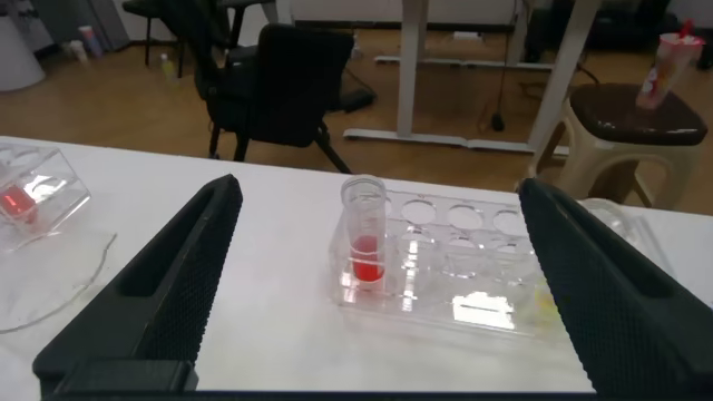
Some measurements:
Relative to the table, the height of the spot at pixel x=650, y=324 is 210 millimeters.
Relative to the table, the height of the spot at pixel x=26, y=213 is 27 millimeters.
